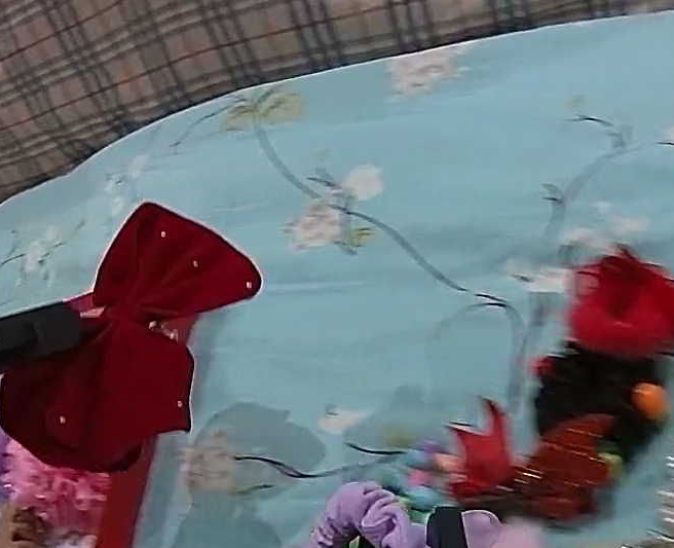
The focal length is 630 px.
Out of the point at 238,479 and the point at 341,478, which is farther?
the point at 238,479

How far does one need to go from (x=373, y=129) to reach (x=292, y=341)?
0.173 m

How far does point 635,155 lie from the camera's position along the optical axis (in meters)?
0.319

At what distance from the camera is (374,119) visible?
0.456 metres

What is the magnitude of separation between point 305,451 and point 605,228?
0.188 metres

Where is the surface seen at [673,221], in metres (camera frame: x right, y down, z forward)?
(0.160, -0.029, 0.275)

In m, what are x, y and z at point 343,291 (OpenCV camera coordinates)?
(0.004, 0.010, 0.380)

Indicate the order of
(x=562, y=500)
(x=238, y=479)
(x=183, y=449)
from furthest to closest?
(x=183, y=449) > (x=238, y=479) > (x=562, y=500)

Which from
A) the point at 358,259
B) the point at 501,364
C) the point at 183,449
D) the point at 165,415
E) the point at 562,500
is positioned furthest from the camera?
the point at 358,259

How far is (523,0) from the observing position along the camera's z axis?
45.1 cm

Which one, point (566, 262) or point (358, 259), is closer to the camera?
point (566, 262)

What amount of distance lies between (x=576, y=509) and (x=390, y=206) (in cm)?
24.8

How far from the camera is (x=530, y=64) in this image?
0.422 m

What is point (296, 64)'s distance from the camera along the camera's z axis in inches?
20.93

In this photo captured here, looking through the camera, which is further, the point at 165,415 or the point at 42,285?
the point at 42,285

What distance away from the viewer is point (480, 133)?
1.315ft

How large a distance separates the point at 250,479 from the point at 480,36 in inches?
14.71

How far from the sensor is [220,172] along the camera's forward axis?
0.495 meters

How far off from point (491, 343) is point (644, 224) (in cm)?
9.7

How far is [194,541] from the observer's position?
0.292 meters

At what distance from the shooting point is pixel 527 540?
188 mm

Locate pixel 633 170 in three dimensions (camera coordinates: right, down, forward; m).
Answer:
(0.157, -0.060, 0.312)

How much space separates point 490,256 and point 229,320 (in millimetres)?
174
